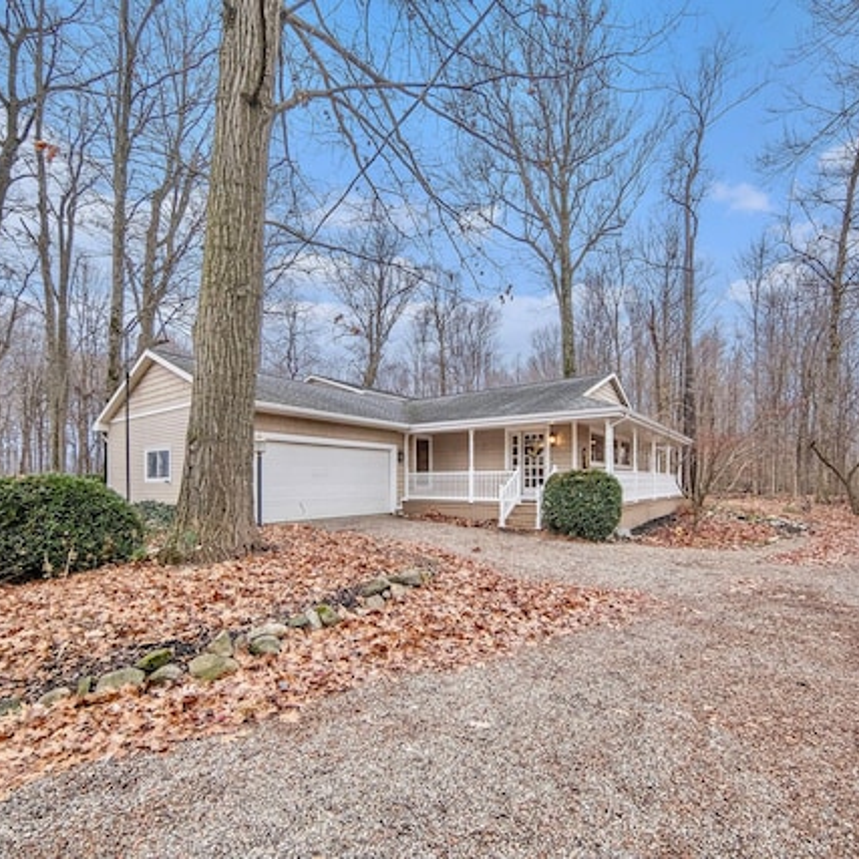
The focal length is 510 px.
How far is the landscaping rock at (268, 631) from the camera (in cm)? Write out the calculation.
Endpoints: (249, 632), (287, 632)
Actual size: about 30.6 cm
Size in the image = 287 - 249 = 38 px
Distance from the camera = focal length * actual size / size in the image = 510 * 30.6 / 38 = 410.7 cm
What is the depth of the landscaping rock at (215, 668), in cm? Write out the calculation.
Endpoints: (187, 666), (237, 666)
Actual size: about 34.4 cm
Size in the image = 237 - 187 = 50 px
Distance from the camera = focal length * actual size / size in the image = 510 * 34.4 / 50 = 350.9 cm
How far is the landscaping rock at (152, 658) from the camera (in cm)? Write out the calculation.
Endpoints: (138, 668), (173, 649)
Actual size: about 27.5 cm
Size in the image = sqrt((173 - 138)^2 + (668 - 649)^2) = 40 px
Distance from the camera = focal length * actual size / size in the image = 510 * 27.5 / 40 = 350.6 cm
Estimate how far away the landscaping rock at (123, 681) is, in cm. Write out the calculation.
Endpoints: (95, 684), (145, 674)
Actual size: about 32.9 cm
Size in the image = sqrt((145 - 95)^2 + (684 - 674)^2) = 51 px
Distance from the camera = focal length * actual size / size in the image = 510 * 32.9 / 51 = 329.0 cm
